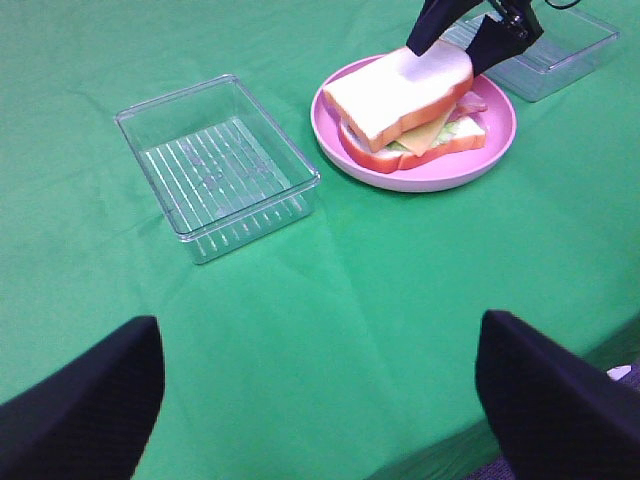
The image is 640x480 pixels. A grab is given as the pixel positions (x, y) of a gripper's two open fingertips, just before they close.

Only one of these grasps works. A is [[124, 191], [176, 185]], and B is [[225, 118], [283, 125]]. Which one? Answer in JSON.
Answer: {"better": "A", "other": "off_balance"}

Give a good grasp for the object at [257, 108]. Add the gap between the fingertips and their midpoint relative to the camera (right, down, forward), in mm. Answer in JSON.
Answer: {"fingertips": [[239, 139], [268, 104]], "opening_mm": 64, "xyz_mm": [-69, -104, 530]}

